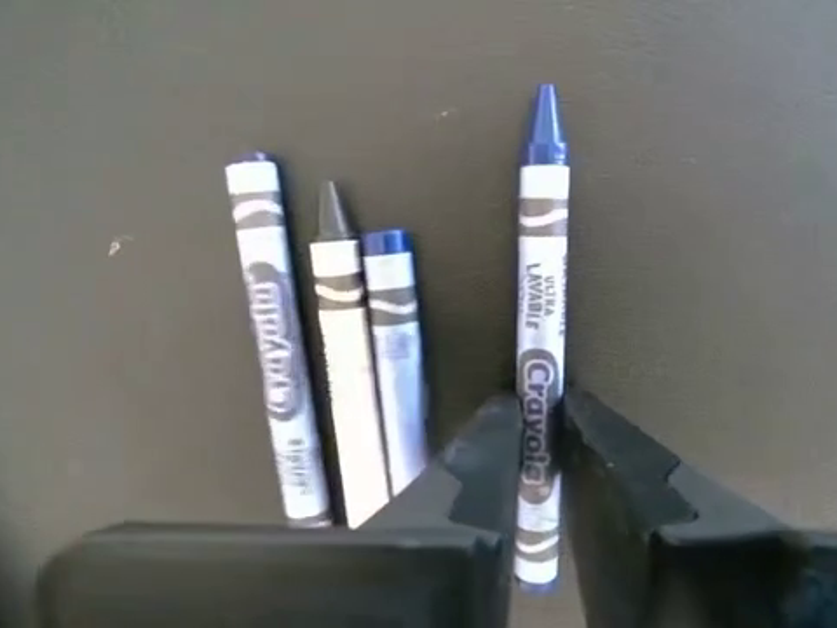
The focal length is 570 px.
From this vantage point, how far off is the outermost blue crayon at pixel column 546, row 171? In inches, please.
The depth is 3.6in.
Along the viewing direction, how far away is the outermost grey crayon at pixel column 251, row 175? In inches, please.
About 3.8in from the camera.
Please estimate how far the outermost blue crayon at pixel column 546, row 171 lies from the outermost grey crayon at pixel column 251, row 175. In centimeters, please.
That's roughly 5.0cm.
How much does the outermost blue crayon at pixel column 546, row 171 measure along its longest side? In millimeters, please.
I make the outermost blue crayon at pixel column 546, row 171 about 93mm.
